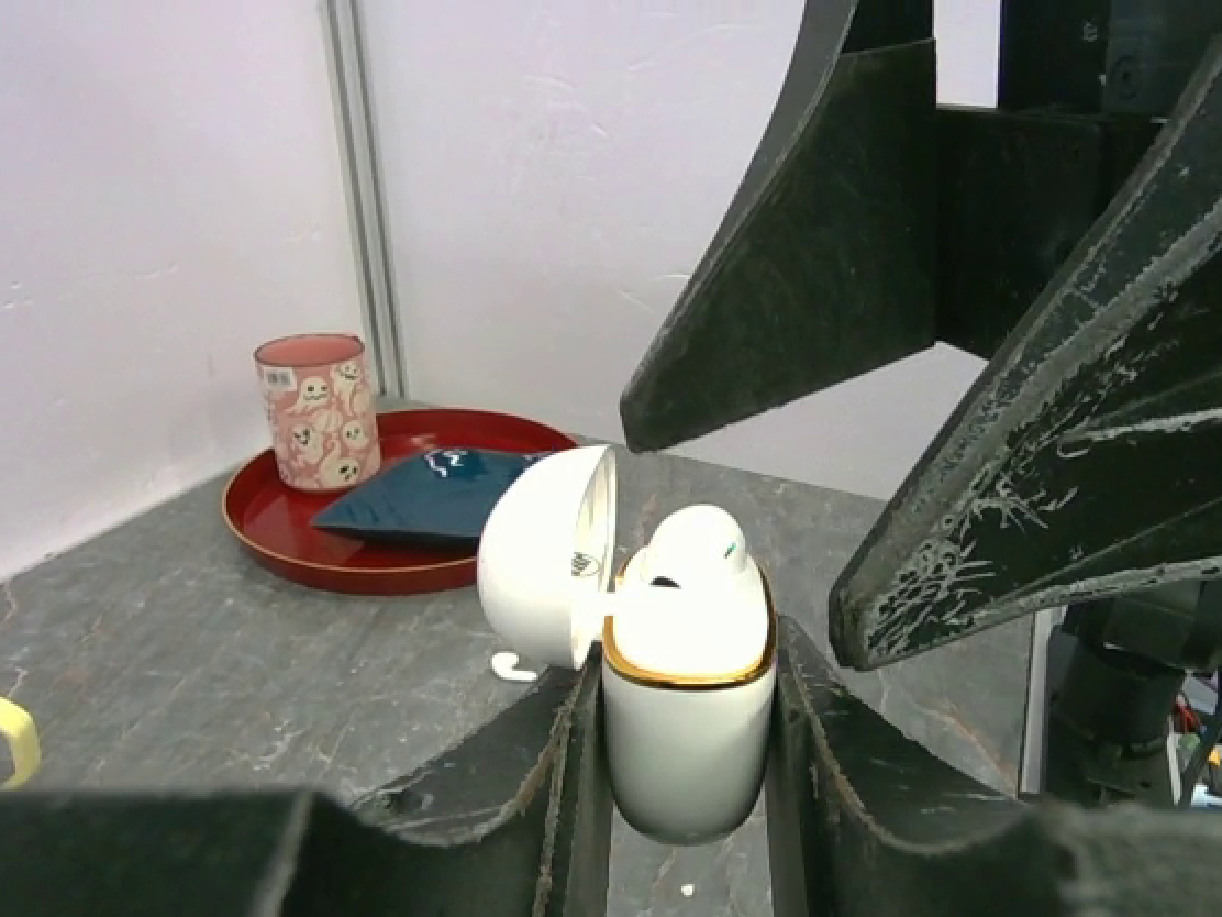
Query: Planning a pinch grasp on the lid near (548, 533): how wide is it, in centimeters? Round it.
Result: 2
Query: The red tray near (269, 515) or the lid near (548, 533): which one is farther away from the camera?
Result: red tray
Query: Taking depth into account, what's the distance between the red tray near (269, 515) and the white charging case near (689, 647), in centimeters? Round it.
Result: 70
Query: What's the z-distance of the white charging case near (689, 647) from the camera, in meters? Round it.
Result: 0.11
